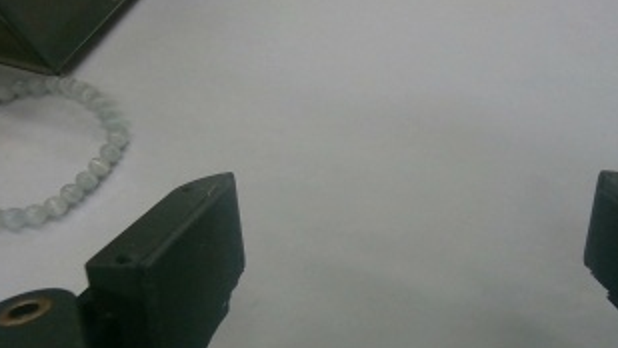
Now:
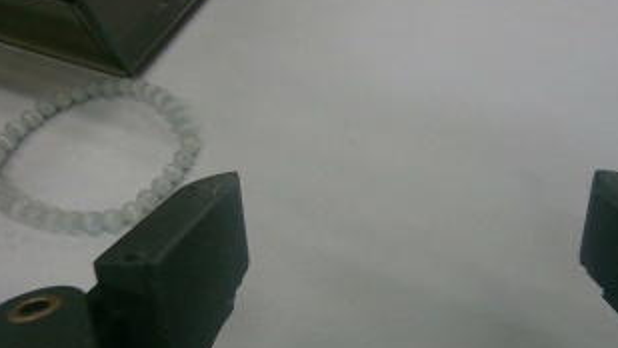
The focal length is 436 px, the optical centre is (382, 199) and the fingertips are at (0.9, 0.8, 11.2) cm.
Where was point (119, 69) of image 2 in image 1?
[45, 67]
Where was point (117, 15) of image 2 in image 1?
[37, 12]
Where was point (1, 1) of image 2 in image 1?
out of view
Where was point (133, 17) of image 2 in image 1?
[56, 14]
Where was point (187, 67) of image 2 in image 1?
[117, 64]
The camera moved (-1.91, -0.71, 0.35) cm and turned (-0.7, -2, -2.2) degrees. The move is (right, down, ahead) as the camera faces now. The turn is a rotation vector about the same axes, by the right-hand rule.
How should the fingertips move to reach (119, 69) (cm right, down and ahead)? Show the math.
Match in image 1: (45, 67)
Lens distortion: small
Without the rotation = (45, 67) rotated by (0.7, 2, 2.2) degrees = (73, 52)
Parallax in x = 73 - 119 = -46 px
Pixels from centre = 73 - 382 = -309 px
Depth = (focal length × move right - pixels from centre × move ahead) / parallax = (436 × (-1.91) - (-309) × 0.35) / (-46) = (-832.76 - (-108.15)) / (-46) = -724.61 / (-46) = 15.8 cm
Right of the camera = (x - centre x) × depth / focal length = (119 - 382) × 15.8 / 436 = -9.5 cm
Down from the camera = (y - centre y) × depth / focal length = (69 - 199) × 15.8 / 436 = -4.7 cm
From the fingertips = (right, down, depth) - fingertips = (-9.5, -4.7, 15.8) - (0.9, 0.8, 11.2) = (-10.4, -5.5, 4.6) cm
If I closed now, would that point be between the fingertips? no
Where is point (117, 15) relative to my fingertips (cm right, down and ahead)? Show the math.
Match in image 1: (37, 12)
Lens distortion: small
Without the rotation = (37, 12) rotated by (0.7, 2, 2.2) degrees = (67, -2)
Parallax in x = 67 - 117 = -50 px
Pixels from centre = 67 - 382 = -315 px
Depth = (focal length × move right - pixels from centre × move ahead) / parallax = (436 × (-1.91) - (-315) × 0.35) / (-50) = (-832.76 - (-110.25)) / (-50) = -722.51 / (-50) = 14.5 cm
Right of the camera = (x - centre x) × depth / focal length = (117 - 382) × 14.5 / 436 = -8.8 cm
Down from the camera = (y - centre y) × depth / focal length = (15 - 199) × 14.5 / 436 = -6.1 cm
From the fingertips = (right, down, depth) - fingertips = (-8.8, -6.1, 14.5) - (0.9, 0.8, 11.2) = (-9.7, -6.9, 3.3) cm
If I closed now, would that point be between the fingertips? no
